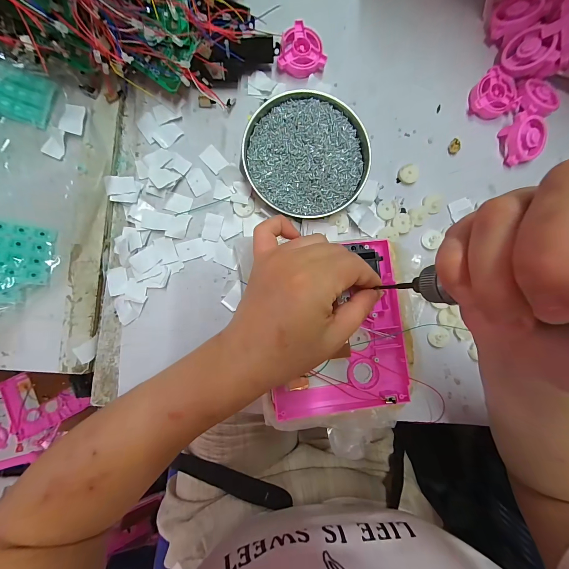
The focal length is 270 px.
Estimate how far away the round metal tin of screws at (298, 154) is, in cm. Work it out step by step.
Opposite edges: (241, 154), (371, 154)
Real span: about 14.5 cm
Span in pixels = 371 - 241 = 130 px
Distance = focal length * real span / span in pixels = 270 * 14.5 / 130 = 30.1 cm
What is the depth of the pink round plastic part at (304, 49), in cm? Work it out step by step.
Opposite edges: (300, 20), (301, 79)
Real span: about 6.8 cm
Span in pixels = sqrt((301 - 300)^2 + (79 - 20)^2) = 59 px
Distance = focal length * real span / span in pixels = 270 * 6.8 / 59 = 31.1 cm
